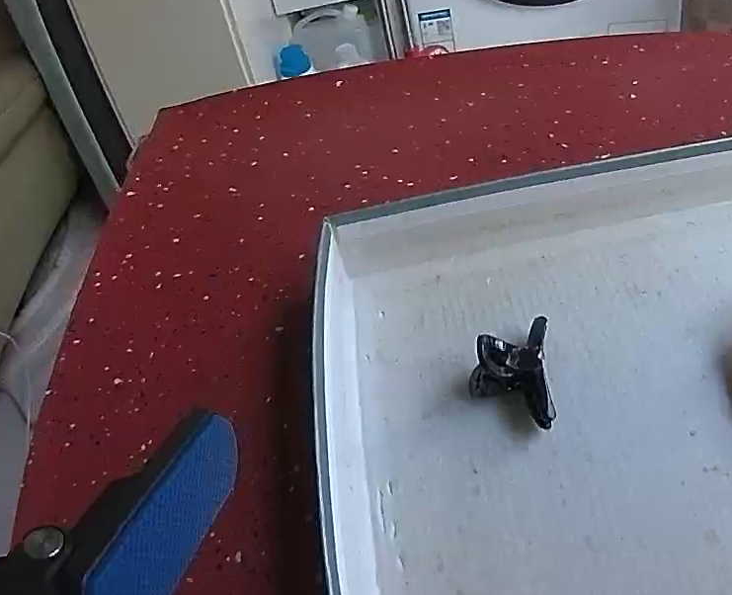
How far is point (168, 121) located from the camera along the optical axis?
416 millimetres

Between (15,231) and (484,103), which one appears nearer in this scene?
(484,103)

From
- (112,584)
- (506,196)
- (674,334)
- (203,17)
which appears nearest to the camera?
(112,584)

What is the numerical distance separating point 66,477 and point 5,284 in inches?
31.70

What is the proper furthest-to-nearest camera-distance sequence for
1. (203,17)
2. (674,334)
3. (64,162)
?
(64,162), (203,17), (674,334)

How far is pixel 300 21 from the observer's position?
3.914 feet

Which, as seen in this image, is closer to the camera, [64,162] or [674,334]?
[674,334]

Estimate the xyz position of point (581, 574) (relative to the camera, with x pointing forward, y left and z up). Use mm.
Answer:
(167, -62, -88)

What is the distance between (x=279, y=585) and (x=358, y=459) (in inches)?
2.14

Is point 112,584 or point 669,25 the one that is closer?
point 112,584

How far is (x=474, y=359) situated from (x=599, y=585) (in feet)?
0.319

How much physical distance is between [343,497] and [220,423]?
0.272 feet

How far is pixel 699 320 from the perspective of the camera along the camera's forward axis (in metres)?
0.210

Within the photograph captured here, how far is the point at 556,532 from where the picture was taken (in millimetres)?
178

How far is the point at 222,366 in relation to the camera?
26.4 centimetres

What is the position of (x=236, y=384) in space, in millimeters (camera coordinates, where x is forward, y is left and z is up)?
(255, 56, -37)

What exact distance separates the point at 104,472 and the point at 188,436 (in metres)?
0.166

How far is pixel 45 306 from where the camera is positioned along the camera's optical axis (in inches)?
43.98

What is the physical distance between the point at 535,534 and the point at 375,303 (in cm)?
11.7

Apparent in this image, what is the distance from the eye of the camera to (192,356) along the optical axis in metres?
0.272

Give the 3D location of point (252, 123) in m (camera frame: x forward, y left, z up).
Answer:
(0.388, 0.078, 0.112)

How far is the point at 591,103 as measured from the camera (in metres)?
0.322

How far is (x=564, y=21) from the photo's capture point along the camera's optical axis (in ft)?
3.690
